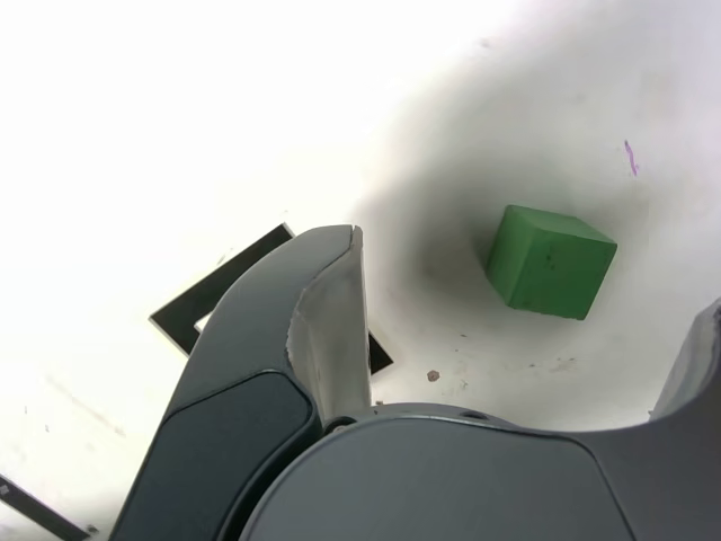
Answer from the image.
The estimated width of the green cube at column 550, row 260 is 2 inches.
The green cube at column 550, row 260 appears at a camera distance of 8 inches.
